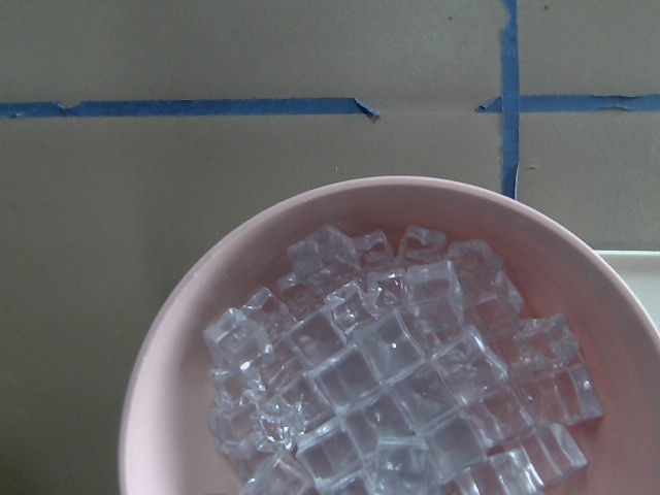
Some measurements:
How far are the spot at (293, 76) and the spot at (490, 76) from each other?
A) 8 centimetres
B) 25 centimetres
C) 17 centimetres
D) 12 centimetres
D
What's the camera's distance to the spot at (56, 53)?
A) 30 centimetres
B) 65 centimetres
A
What's the depth of the spot at (293, 76) in this frame?
A) 49 centimetres
B) 29 centimetres
B
Could you estimate how far the spot at (624, 263) is from the camera?
A) 50 centimetres
B) 93 centimetres
C) 176 centimetres
D) 26 centimetres
D
At what distance from the camera does the spot at (30, 61) appear?
A) 30 centimetres
B) 21 centimetres
A
For the log: distance between the spot at (554, 108) and the spot at (56, 53)?
A) 31 centimetres
B) 17 centimetres
A
Find the depth of the spot at (490, 76).
A) 28 centimetres
B) 53 centimetres
A
